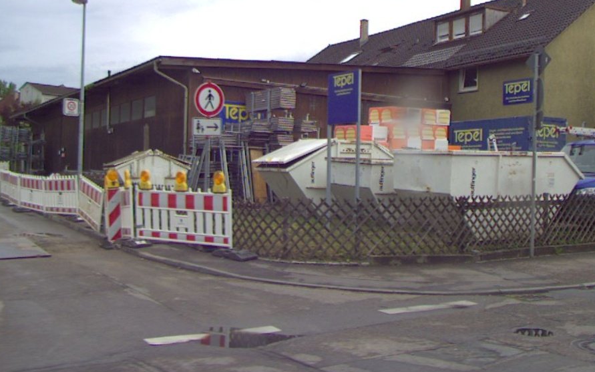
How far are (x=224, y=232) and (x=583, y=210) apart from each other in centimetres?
753

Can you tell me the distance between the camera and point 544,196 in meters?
13.2

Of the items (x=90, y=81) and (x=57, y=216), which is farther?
(x=90, y=81)

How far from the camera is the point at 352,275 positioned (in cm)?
993

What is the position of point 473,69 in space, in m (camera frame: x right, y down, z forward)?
(7.95, -5.07, 30.04)

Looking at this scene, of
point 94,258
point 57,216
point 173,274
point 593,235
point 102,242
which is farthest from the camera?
point 57,216

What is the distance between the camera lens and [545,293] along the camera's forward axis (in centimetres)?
881

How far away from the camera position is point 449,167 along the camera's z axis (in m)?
13.0

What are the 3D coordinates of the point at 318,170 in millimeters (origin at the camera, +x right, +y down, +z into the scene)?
(526, -386, 17087)

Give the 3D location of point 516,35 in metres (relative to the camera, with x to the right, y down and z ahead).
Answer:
(9.49, -6.32, 28.90)

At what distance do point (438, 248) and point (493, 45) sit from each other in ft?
64.2

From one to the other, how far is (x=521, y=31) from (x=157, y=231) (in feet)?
72.4

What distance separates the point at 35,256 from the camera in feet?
35.8

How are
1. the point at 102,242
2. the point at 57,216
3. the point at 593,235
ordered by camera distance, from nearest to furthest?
the point at 102,242 < the point at 593,235 < the point at 57,216

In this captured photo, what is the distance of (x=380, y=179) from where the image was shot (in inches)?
598

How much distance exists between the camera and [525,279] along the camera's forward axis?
9914 mm

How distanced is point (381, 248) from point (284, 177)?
6.15 meters

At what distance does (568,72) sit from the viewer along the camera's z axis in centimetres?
2822

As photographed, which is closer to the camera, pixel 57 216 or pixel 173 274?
pixel 173 274

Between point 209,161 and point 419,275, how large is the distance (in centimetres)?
1349

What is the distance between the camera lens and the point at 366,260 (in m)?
11.1

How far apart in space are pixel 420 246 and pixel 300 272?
2.72 metres

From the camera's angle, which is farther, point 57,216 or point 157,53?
point 157,53
